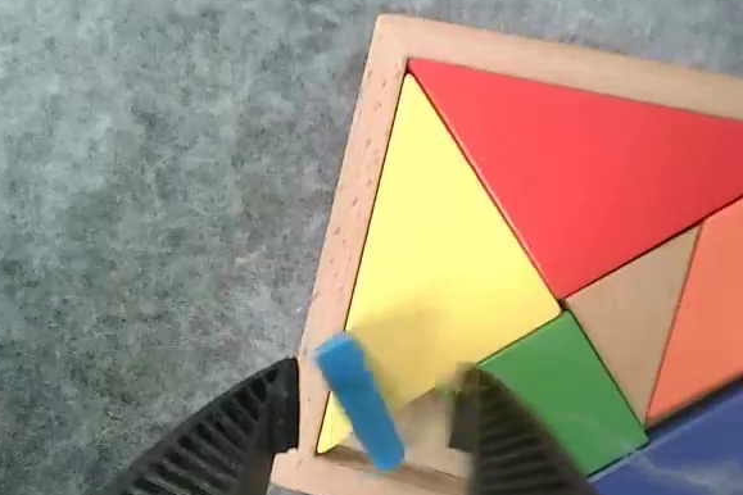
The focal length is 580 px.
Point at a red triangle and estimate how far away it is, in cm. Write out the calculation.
Location: (596, 176)
Opposite edges: (546, 280), (582, 91)
Apparent size = sqrt((582 - 546)^2 + (280 - 91)^2) = 192 px
Actual size: about 4.6 cm
Distance = focal length * actual size / apparent size = 580 * 4.6 / 192 = 13.9 cm
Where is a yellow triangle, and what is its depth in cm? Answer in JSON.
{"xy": [451, 289], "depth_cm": 14.3}
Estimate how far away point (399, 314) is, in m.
0.145
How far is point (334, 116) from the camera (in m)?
0.155
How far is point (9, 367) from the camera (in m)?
0.167
